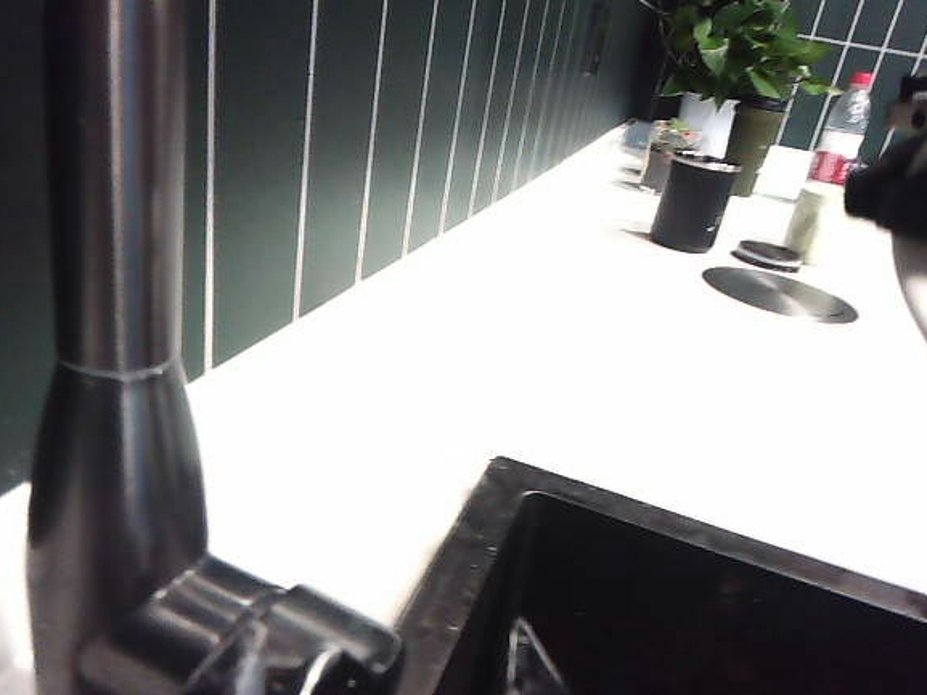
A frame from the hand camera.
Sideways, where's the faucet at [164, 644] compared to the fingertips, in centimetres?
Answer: Left 5.8 centimetres.
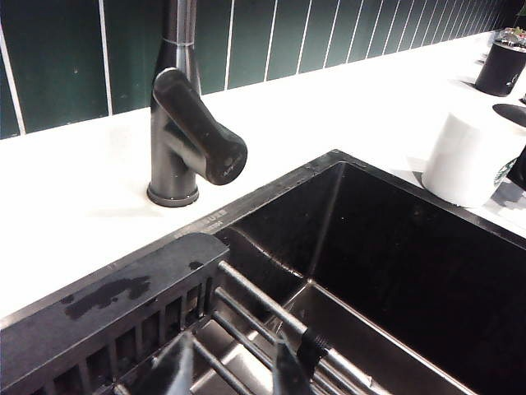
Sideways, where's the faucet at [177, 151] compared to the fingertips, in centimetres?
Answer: Left 6.8 centimetres.
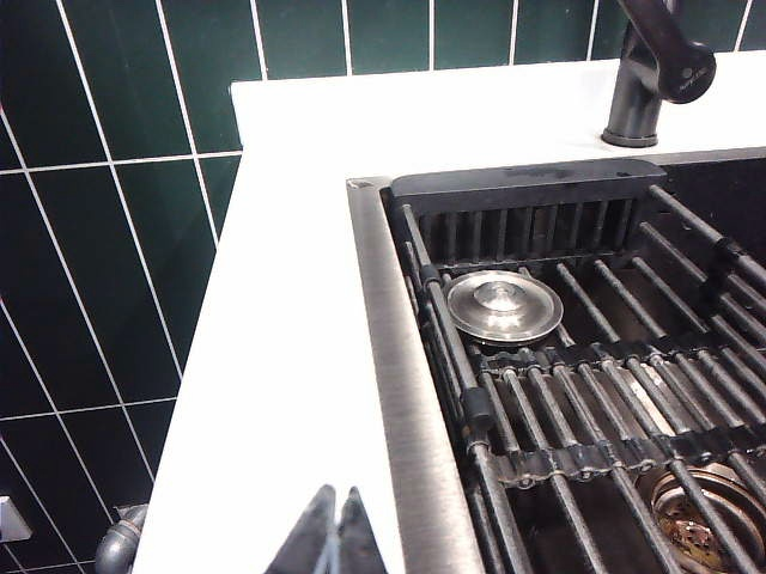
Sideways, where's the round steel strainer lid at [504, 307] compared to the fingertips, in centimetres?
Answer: Right 8.2 centimetres.
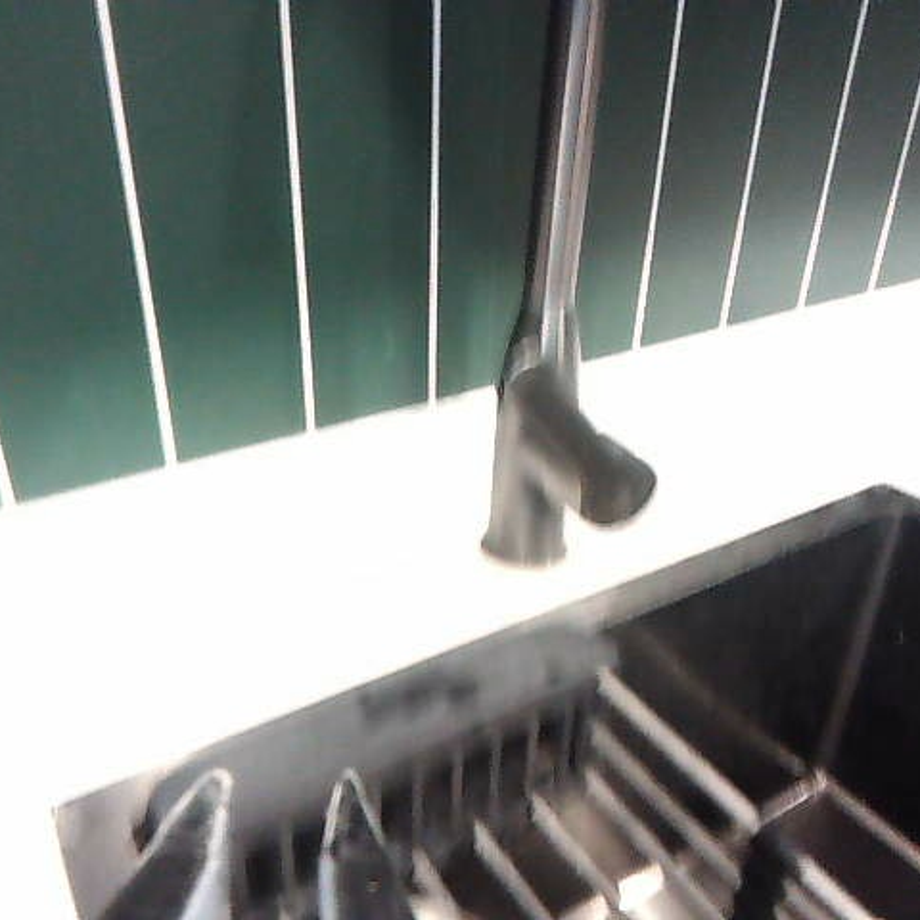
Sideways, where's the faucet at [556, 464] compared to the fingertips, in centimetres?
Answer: Right 9.2 centimetres.
